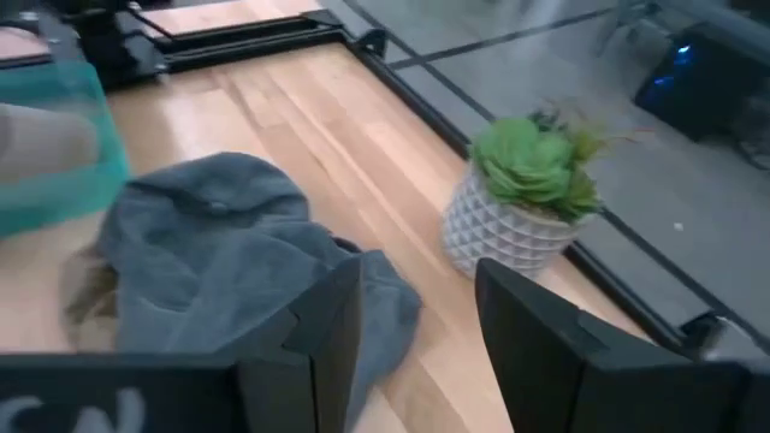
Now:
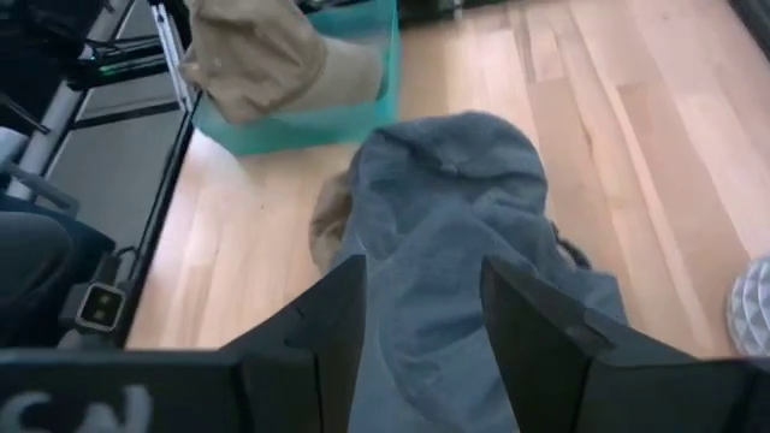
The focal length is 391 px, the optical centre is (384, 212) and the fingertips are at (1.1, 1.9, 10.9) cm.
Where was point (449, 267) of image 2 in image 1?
[258, 285]
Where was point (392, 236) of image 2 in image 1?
[190, 279]
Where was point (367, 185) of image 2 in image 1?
[140, 240]
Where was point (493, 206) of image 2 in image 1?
[275, 223]
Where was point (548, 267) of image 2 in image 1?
[333, 259]
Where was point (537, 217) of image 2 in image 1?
[312, 223]
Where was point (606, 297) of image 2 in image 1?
[381, 265]
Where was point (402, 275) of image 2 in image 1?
[220, 306]
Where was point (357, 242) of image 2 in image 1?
[145, 305]
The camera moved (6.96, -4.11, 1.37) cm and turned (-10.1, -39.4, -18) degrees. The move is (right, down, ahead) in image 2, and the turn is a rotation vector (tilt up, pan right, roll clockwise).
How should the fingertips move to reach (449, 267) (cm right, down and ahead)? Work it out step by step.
Same point in image 1: (258, 285)
Lens distortion: small
With the camera's turn undone = (258, 285) rotated by (10.1, 39.4, 18) degrees = (529, 215)
Disparity in x = 529 − 449 = 80 px
Pixels from centre = 529 − 384 = 145 px
Depth = (focal length × move right − pixels from centre × move ahead) ÷ disparity = (391 × 6.96 − 145 × 1.37) ÷ 80 = (2721.36 − 198.65) ÷ 80 = 2522.71 ÷ 80 = 31.5 cm
Right of the camera = (x − centre x) × depth ÷ focal length = (449 − 384) × 31.5 ÷ 391 = 5.2 cm
Down from the camera = (y − centre y) × depth ÷ focal length = (267 − 212) × 31.5 ÷ 391 = 4.4 cm
From the fingertips = (right, down, depth) − fingertips = (5.2, 4.4, 31.5) − (1.1, 1.9, 10.9) = (4.1, 2.5, 20.6) cm
Between the fingers? no
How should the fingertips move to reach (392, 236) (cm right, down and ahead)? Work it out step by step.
Same point in image 1: (190, 279)
Lens distortion: small
With the camera's turn undone = (190, 279) rotated by (10.1, 39.4, 18) degrees = (472, 189)
Disparity in x = 472 − 392 = 80 px
Pixels from centre = 472 − 384 = 88 px
Depth = (focal length × move right − pixels from centre × move ahead) ÷ disparity = (391 × 6.96 − 88 × 1.37) ÷ 80 = (2721.36 − 120.56) ÷ 80 = 2600.8 ÷ 80 = 32.5 cm
Right of the camera = (x − centre x) × depth ÷ focal length = (392 − 384) × 32.5 ÷ 391 = 0.7 cm
Down from the camera = (y − centre y) × depth ÷ focal length = (236 − 212) × 32.5 ÷ 391 = 2.0 cm
From the fingertips = (right, down, depth) − fingertips = (0.7, 2.0, 32.5) − (1.1, 1.9, 10.9) = (-0.4, 0.1, 21.6) cm
Between the fingers? no
